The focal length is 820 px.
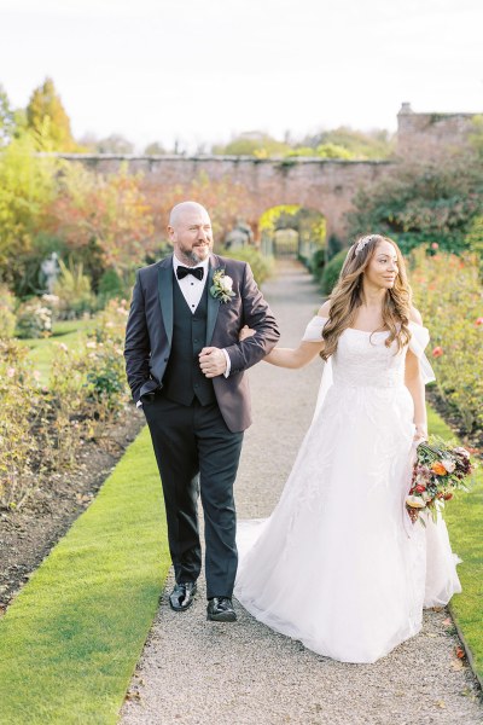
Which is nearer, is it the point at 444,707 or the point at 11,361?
the point at 444,707

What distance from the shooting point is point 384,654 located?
3398mm

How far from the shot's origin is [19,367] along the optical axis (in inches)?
284

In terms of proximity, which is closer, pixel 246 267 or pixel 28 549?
pixel 246 267

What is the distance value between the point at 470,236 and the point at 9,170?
12261 mm

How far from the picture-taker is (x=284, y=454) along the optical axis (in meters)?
6.79

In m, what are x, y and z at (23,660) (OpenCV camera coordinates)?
(-0.92, 1.25, 3.43)

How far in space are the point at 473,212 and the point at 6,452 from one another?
1736 cm

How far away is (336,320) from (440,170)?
18566mm

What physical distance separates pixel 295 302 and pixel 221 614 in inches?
644

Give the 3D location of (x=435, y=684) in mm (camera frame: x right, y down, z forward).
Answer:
(756, 1256, 3189)

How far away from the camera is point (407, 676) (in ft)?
10.7

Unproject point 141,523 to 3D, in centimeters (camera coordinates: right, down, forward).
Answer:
(-63, 101, 514)

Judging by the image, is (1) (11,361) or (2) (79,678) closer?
(2) (79,678)

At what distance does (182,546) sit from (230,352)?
1003mm

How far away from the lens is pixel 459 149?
965 inches

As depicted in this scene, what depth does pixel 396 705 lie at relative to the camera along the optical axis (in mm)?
3047

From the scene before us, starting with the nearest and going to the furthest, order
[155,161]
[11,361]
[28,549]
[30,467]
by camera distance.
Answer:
[28,549] → [30,467] → [11,361] → [155,161]

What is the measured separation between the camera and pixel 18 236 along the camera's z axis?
21906mm

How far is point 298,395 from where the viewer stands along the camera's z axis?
9.28m

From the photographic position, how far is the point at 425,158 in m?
23.2

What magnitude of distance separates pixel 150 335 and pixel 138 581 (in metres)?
1.37

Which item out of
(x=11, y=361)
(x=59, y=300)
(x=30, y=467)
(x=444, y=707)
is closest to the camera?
(x=444, y=707)
